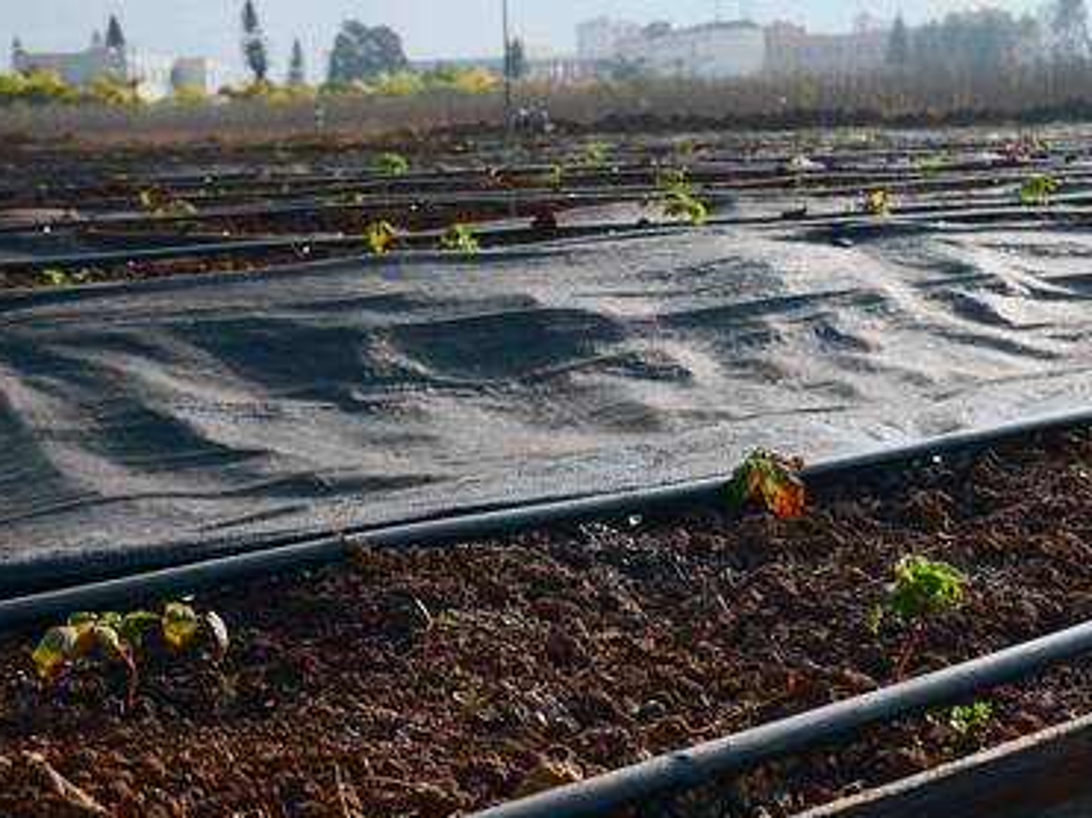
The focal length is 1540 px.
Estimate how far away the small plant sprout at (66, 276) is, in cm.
628.5
